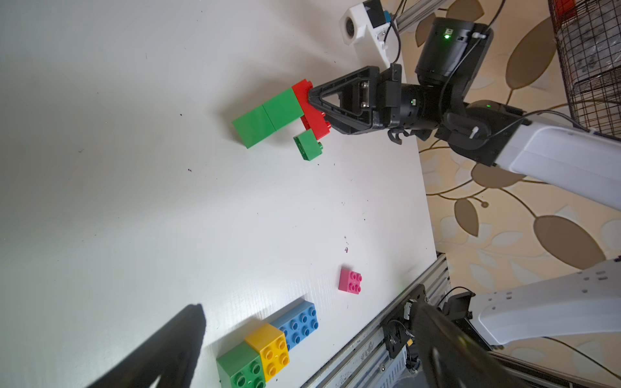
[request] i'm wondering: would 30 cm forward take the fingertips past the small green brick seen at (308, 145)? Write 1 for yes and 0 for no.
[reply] 1
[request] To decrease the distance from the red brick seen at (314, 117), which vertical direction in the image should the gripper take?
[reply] up
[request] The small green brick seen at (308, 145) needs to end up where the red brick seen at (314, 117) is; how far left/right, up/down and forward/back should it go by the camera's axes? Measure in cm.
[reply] 0.7 cm to the right, 3.3 cm up and 0.3 cm forward
